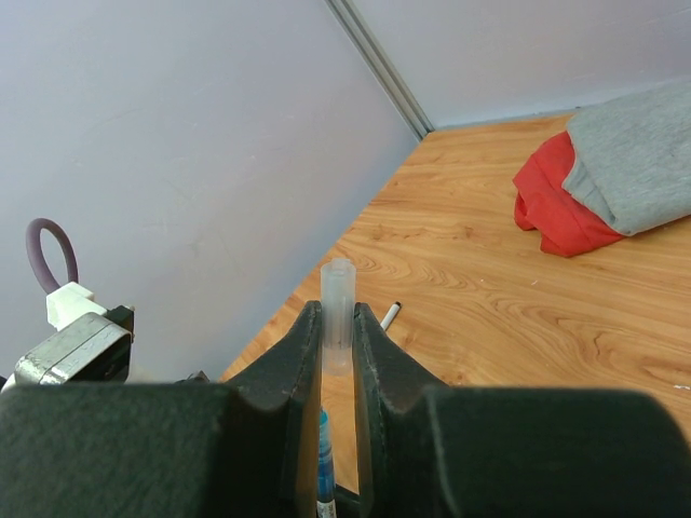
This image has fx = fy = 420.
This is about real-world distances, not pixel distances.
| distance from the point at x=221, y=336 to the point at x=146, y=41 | 51.0 cm |
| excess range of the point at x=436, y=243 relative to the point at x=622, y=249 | 19.7 cm |
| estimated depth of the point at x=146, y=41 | 65.0 cm |
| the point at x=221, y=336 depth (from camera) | 78.3 cm |
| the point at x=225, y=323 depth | 78.3 cm |
